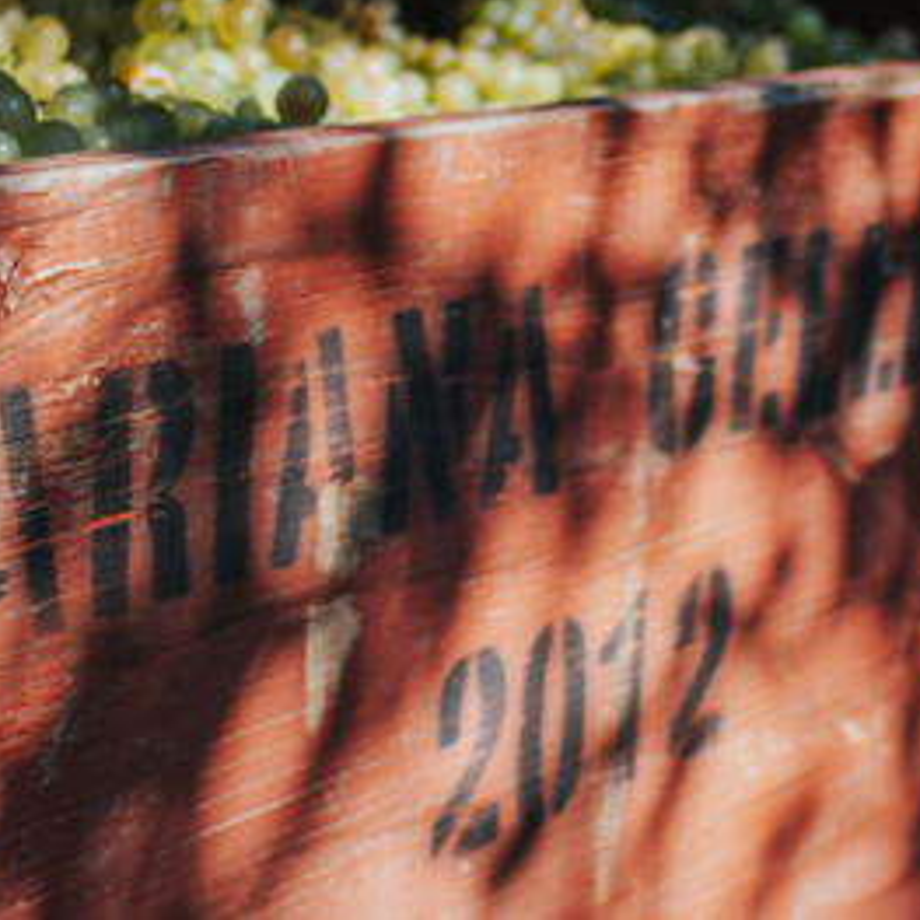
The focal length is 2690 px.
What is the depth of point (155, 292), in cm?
65.6
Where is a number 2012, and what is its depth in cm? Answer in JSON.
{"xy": [575, 711], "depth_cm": 75.6}
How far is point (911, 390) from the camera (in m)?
0.845
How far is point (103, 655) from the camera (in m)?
0.658
